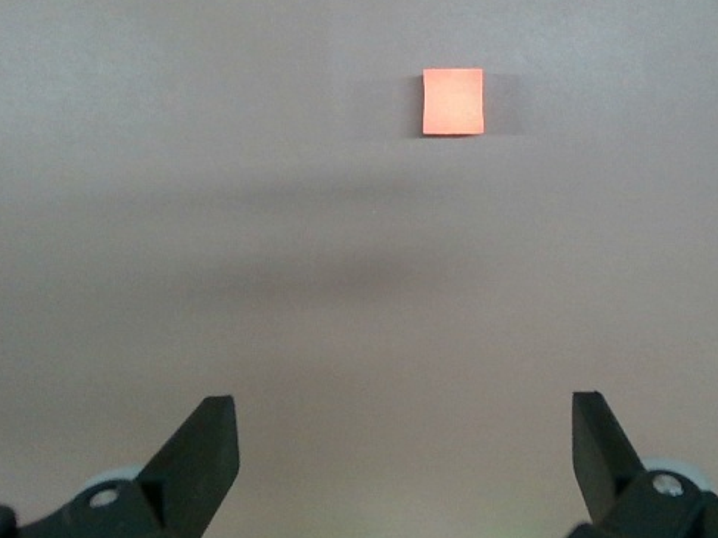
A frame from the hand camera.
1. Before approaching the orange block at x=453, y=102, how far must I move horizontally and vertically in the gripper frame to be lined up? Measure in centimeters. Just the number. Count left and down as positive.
[-2.5, -10.3]
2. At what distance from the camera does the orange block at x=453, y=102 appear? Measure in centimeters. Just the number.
57.1
